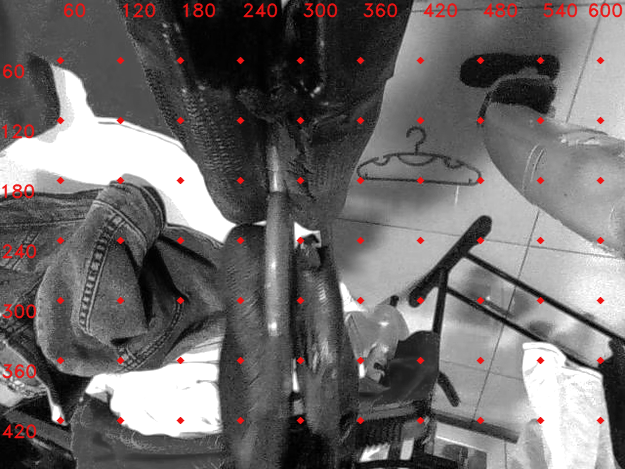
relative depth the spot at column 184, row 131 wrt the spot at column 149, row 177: -12 inches
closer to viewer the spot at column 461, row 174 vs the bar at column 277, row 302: the bar at column 277, row 302
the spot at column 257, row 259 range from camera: 3 inches
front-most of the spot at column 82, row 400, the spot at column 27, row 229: the spot at column 27, row 229
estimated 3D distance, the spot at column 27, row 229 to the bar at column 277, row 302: 15 inches
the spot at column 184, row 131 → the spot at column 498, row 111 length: 22 inches
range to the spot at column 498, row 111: 21 inches
